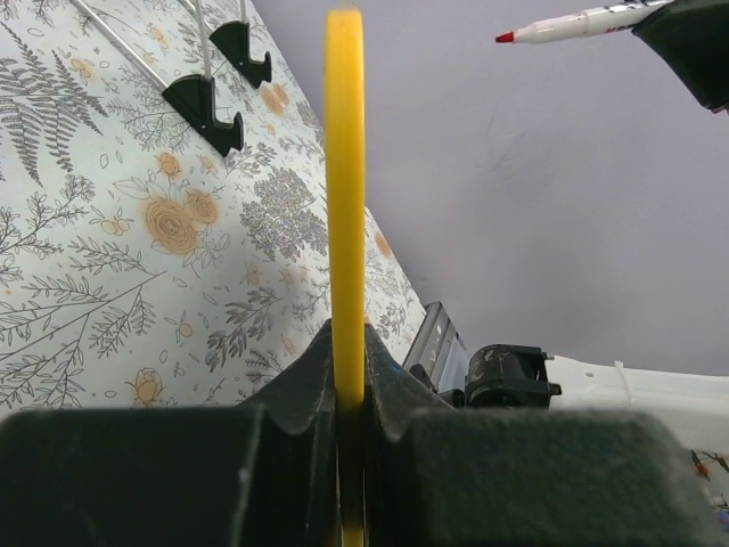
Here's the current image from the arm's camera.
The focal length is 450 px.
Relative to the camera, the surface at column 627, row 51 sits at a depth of 53.2 centimetres.
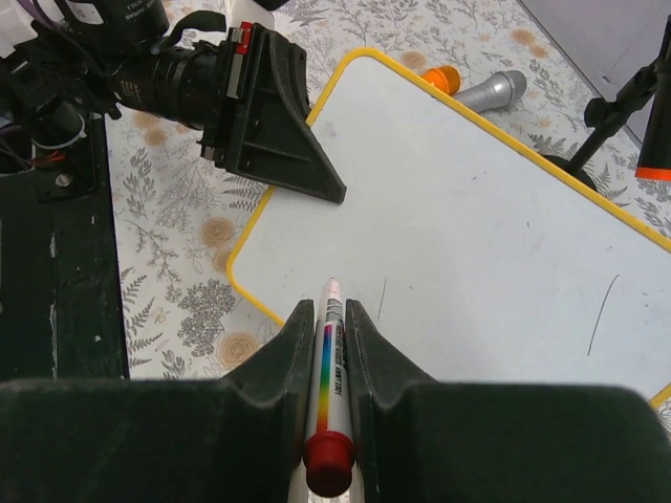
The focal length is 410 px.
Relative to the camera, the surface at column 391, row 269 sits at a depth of 29.3 centimetres.
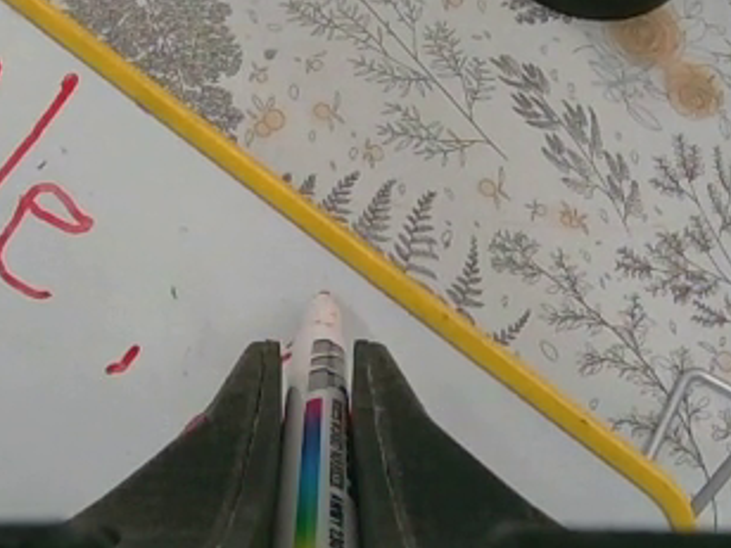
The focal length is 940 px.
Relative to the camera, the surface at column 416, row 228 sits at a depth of 44.0 centimetres.
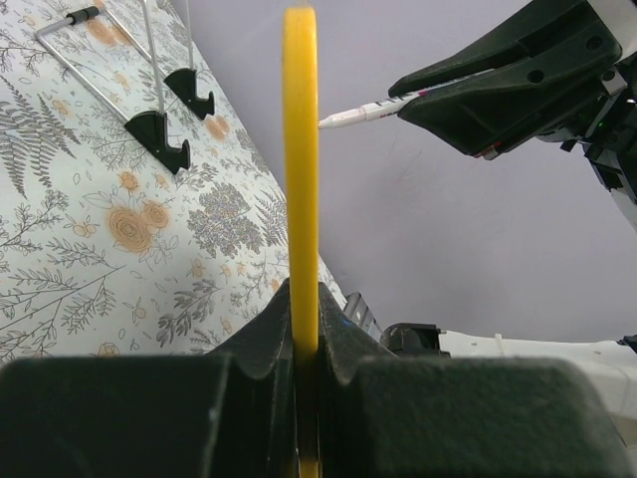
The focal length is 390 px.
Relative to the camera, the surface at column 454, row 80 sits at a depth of 24.0 centimetres.
